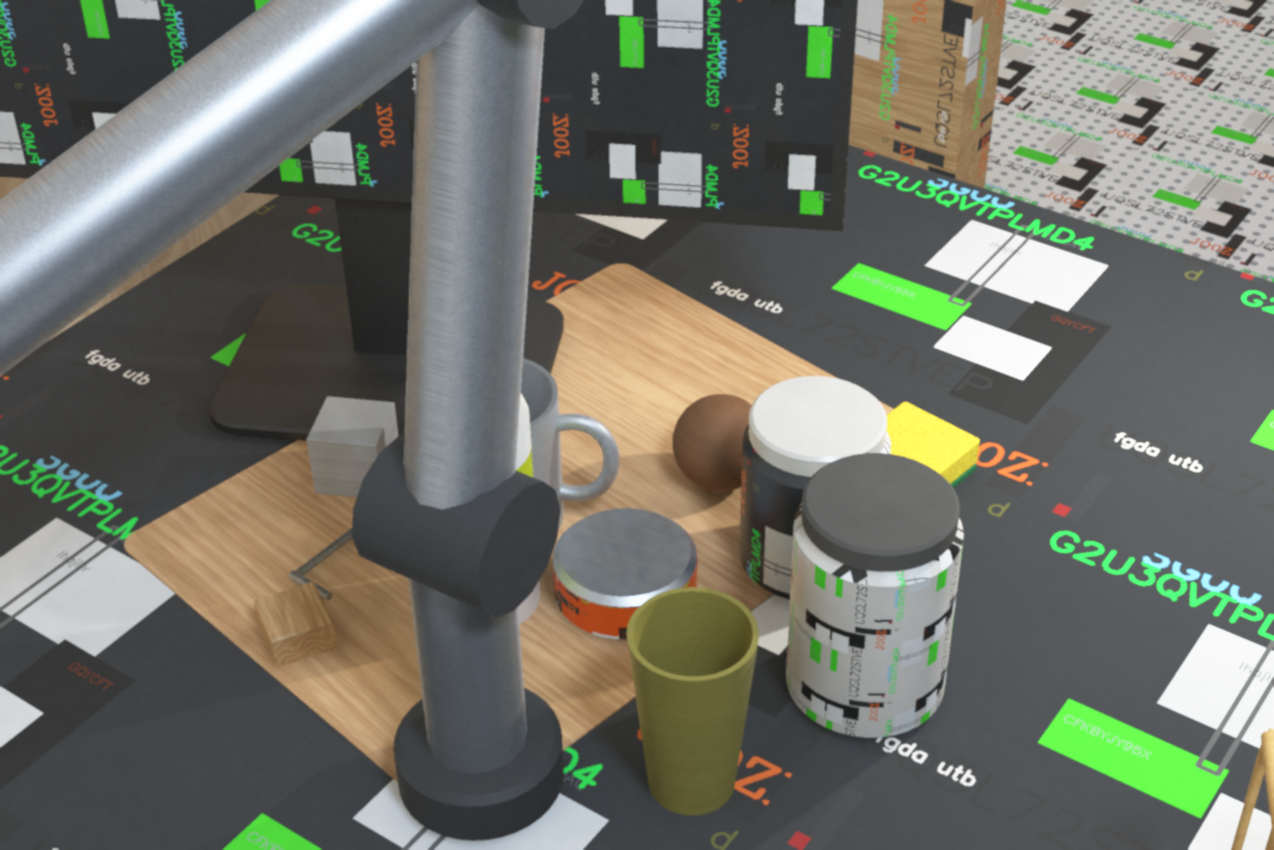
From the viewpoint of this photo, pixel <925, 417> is one thousand two hundred fifteen millimetres away.
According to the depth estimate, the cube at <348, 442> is one thousand one hundred seventy-four millimetres from the camera.
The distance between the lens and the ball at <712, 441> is one thousand one hundred sixty-one millimetres.
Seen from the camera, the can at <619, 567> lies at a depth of one thousand ninety-six millimetres.
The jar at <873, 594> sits nine hundred sixty-five millimetres from the camera.
